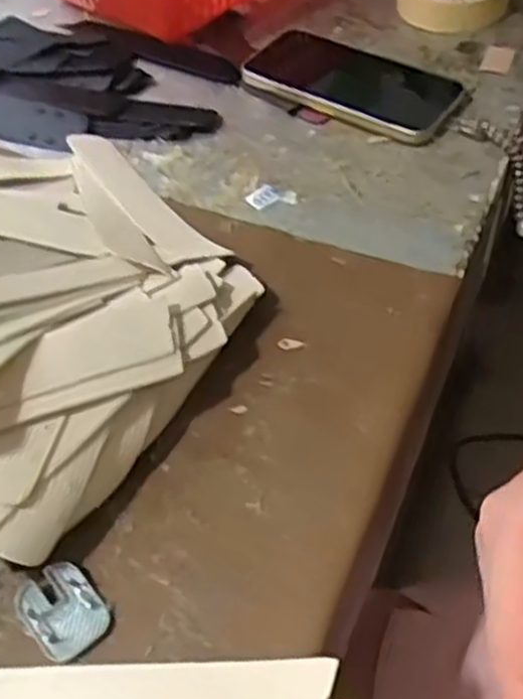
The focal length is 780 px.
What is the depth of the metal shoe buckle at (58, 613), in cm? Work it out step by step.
Edges: (30, 577), (88, 652)
Physical size ≈ 4.1 cm
Size in the image = sqrt((88 - 30)^2 + (652 - 577)^2) = 95 px
Distance = focal length * physical size / size in the image = 780 * 4.1 / 95 = 33.7 cm
